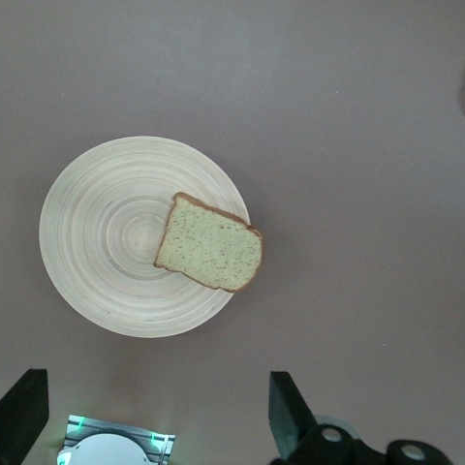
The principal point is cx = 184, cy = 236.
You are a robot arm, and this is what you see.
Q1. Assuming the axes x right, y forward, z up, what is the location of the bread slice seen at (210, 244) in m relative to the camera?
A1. (0.037, 0.521, -0.011)

